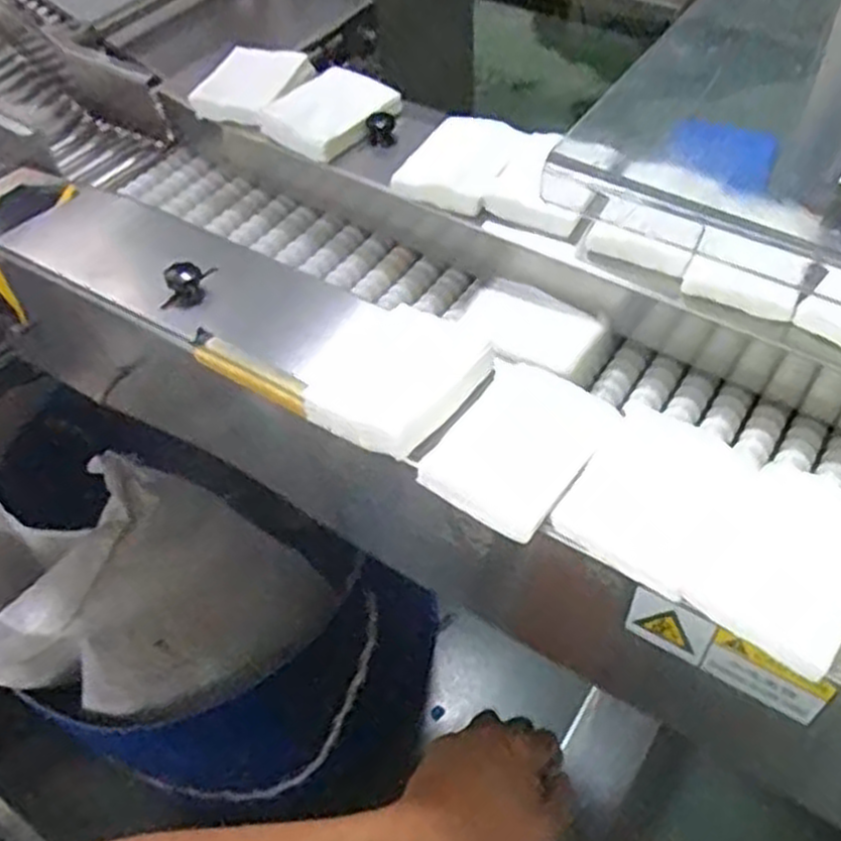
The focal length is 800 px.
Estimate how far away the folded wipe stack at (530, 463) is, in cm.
44.6
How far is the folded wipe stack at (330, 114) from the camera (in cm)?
68.1
